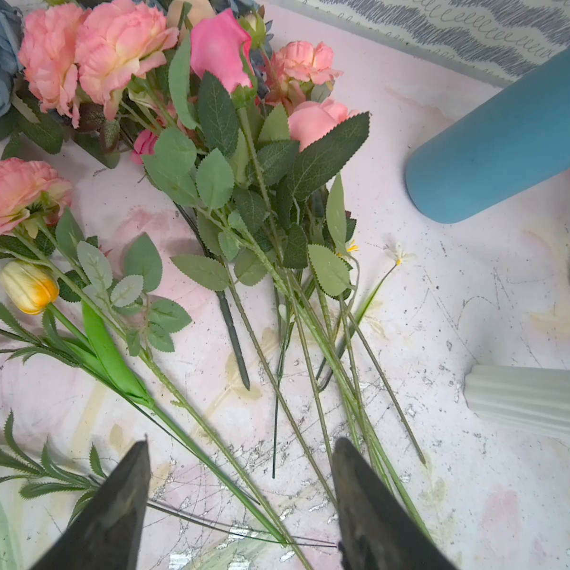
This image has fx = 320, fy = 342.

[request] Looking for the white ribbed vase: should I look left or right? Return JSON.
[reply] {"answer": "right"}
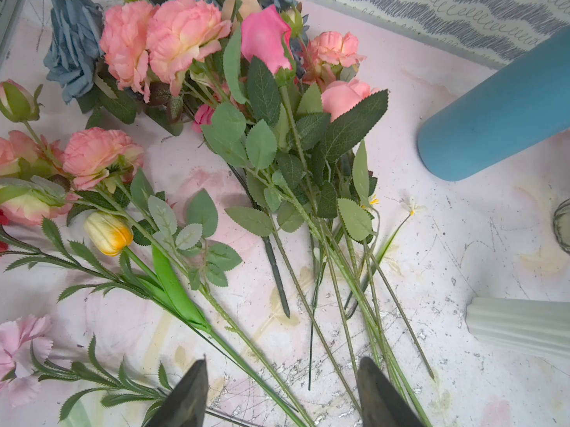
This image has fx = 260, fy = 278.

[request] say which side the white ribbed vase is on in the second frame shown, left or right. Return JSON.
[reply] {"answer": "right"}
